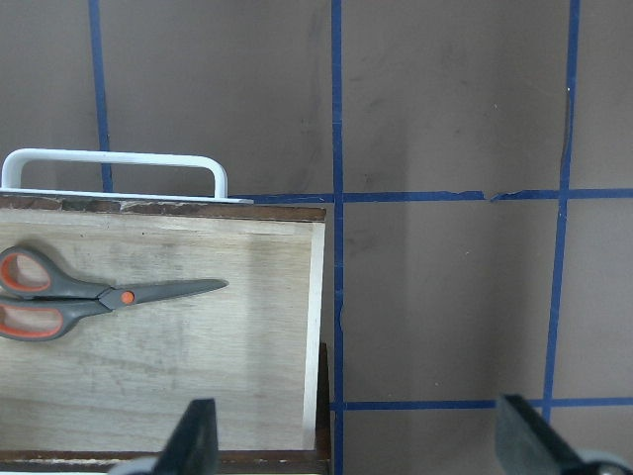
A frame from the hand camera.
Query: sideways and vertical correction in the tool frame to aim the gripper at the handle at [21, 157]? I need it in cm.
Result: Move the gripper 22.9 cm to the left and 10.0 cm up.
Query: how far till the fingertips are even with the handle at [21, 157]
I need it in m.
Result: 0.182 m more.
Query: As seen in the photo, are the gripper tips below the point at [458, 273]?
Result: Yes.
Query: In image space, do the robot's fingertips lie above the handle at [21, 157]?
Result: No.
